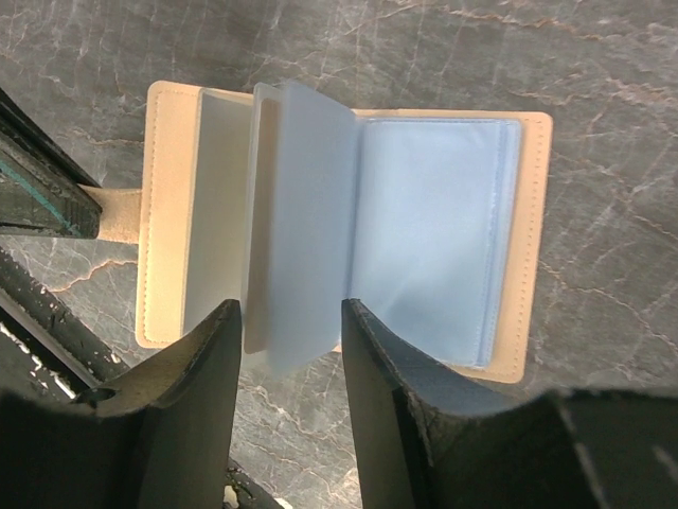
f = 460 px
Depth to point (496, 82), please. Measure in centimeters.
18.4 cm.
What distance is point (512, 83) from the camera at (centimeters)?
18.3 cm.
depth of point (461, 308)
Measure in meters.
0.165 m.
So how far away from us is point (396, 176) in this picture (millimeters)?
167 mm.
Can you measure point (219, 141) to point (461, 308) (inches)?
4.3 in.
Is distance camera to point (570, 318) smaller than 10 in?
Yes.
